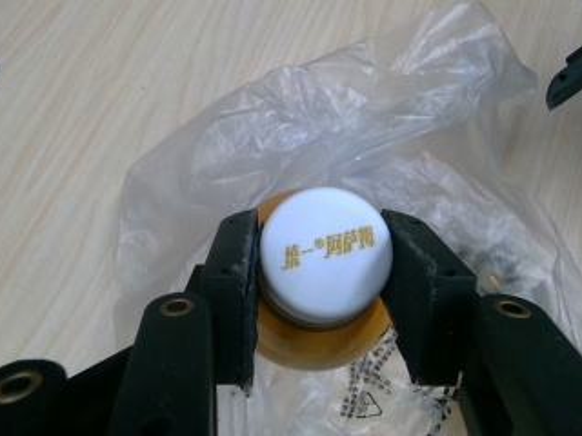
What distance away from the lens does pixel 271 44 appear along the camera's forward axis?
0.984 feet

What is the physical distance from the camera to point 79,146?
10.80 inches

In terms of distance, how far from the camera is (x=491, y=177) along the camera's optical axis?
0.233m

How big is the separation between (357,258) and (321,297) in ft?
0.040

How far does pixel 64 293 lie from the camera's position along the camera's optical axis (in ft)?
0.812

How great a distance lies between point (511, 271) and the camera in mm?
208

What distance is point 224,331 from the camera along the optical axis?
7.6 centimetres

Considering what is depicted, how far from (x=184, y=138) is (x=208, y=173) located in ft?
0.095

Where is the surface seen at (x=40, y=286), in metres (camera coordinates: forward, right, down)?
(0.248, -0.160, 0.044)

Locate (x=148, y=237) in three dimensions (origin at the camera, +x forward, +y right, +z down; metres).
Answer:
(0.218, -0.079, 0.011)

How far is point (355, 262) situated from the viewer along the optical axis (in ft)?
0.300

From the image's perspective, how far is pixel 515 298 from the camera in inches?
2.84

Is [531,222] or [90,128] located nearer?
[531,222]

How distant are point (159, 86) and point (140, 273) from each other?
0.483 ft

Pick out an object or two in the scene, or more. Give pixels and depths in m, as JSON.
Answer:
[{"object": "plastic bag", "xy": [373, 376], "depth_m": 0.233}]

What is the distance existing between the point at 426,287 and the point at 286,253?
0.031 metres

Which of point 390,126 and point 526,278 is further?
point 390,126

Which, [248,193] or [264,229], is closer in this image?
[264,229]
